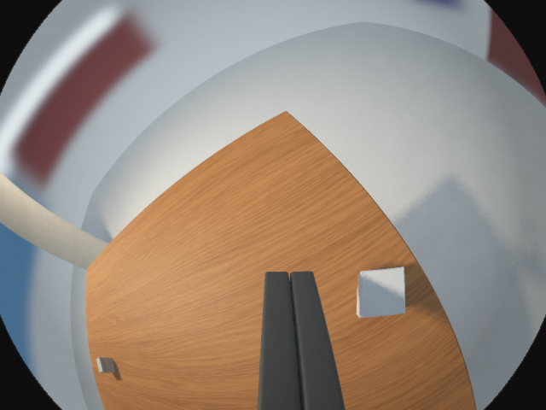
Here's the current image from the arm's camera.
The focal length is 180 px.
**Which is the far one, pixel [344, 76] or the block at [380, 292]?**
pixel [344, 76]

**Which is the far one, pixel [276, 244] or pixel [426, 154]?**
pixel [426, 154]

**Which is the far one, pixel [441, 104] or pixel [461, 224]?**
pixel [441, 104]

**Quick one: depth of pixel [263, 131], in mm? Just the number.**
260

